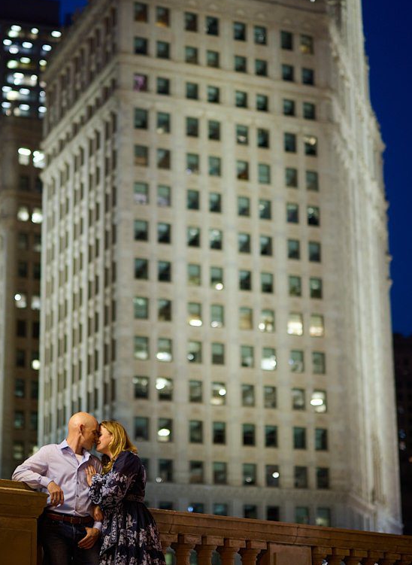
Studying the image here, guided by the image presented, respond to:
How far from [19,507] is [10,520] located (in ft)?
0.53

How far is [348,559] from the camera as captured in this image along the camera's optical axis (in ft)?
55.8

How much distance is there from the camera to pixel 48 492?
41.6ft

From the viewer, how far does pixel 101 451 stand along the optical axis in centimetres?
1325

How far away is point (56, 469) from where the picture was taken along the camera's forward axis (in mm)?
12976

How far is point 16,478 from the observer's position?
41.7 feet

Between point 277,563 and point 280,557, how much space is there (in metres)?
0.09

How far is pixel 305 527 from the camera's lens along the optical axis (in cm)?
1611

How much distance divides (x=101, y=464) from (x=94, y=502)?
1.74 ft

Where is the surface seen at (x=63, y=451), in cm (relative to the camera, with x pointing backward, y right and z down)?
(-1310, -145, 172)

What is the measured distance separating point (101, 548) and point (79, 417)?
135cm

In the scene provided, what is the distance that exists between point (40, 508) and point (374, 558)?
21.2ft

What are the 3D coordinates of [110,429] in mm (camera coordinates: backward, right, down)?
(-13185, -979, 1495)

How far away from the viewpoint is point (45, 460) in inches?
510

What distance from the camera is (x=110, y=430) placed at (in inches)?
519

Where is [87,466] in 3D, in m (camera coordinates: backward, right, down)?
(-13.17, -1.21, 1.88)

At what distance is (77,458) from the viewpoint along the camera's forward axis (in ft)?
43.2

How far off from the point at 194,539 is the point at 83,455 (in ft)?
6.93
